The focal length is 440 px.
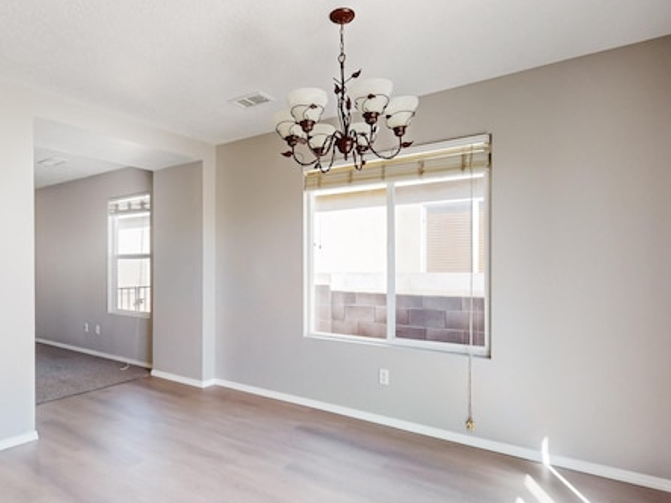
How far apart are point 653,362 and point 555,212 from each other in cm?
103

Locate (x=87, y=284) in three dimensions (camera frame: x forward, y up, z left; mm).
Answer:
(5913, -463, 3532)

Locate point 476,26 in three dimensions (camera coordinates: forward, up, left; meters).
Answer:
(2.52, 1.24, -0.77)

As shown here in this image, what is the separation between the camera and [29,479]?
2452 mm

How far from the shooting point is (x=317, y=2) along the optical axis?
2.20 m

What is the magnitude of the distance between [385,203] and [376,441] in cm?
189

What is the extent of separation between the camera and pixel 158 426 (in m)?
3.34

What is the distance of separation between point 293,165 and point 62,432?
9.63 feet

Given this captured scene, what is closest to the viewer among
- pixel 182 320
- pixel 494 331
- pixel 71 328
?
pixel 494 331

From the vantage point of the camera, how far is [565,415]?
114 inches

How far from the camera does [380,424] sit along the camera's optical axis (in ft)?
11.6

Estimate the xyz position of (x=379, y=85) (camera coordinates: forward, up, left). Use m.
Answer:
(2.07, 0.76, -0.20)

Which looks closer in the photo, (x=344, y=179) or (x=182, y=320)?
(x=344, y=179)

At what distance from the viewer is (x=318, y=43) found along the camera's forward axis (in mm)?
2593

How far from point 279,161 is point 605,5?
8.74ft

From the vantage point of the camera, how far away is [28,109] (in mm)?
3048

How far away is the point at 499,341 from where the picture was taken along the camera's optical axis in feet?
10.2

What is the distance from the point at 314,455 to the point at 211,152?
3211mm

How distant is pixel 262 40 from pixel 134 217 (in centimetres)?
382

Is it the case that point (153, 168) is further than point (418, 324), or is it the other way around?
point (153, 168)

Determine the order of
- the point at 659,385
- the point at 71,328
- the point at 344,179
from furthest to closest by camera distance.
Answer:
the point at 71,328
the point at 344,179
the point at 659,385

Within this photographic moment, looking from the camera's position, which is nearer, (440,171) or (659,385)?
(659,385)

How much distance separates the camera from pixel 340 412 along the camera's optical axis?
12.3 ft
